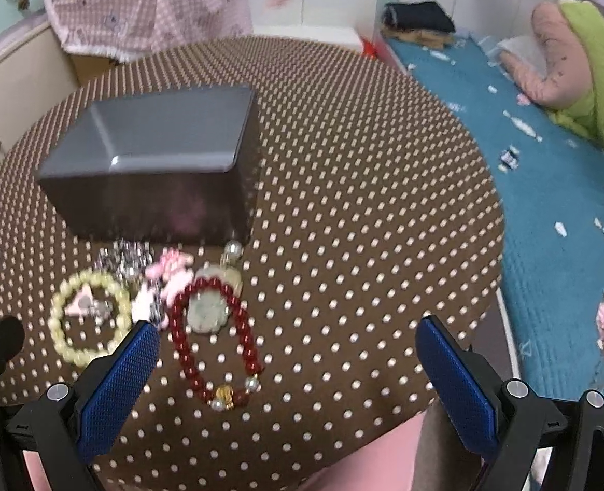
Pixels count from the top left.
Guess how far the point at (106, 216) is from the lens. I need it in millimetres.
approx. 184 millimetres
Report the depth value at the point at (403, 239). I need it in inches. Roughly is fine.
approx. 8 inches
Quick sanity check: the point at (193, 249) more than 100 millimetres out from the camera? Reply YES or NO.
YES
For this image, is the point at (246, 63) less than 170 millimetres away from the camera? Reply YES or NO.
NO
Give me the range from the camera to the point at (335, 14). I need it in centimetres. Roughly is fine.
approx. 135 centimetres
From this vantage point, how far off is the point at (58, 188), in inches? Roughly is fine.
approx. 6 inches
